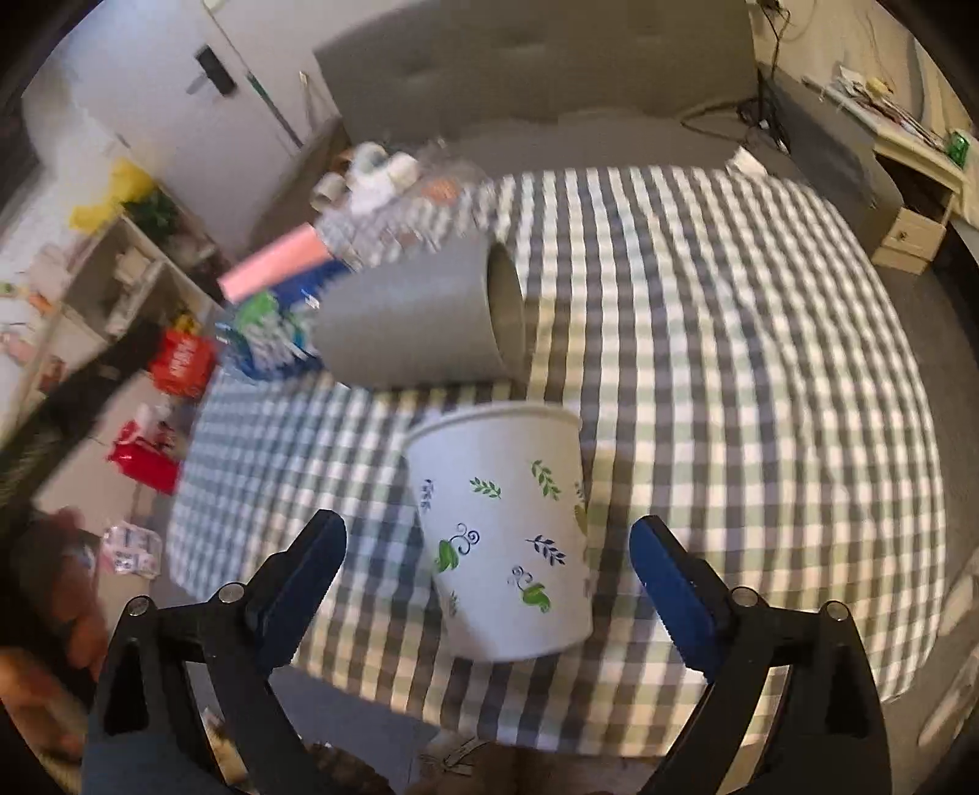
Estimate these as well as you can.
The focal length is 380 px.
Prompt: Before the grasp: does the white paper cup at (508, 532) fit within a 10 cm grip aperture? Answer yes or no.
Response: yes

Prompt: In this picture, how far from the camera is the grey cup at (416, 323)? A rough figure will do.
Response: 16 cm

Prompt: Which is closer to where the photo was taken from, the white paper cup at (508, 532) or the gingham cloth?
Response: the white paper cup

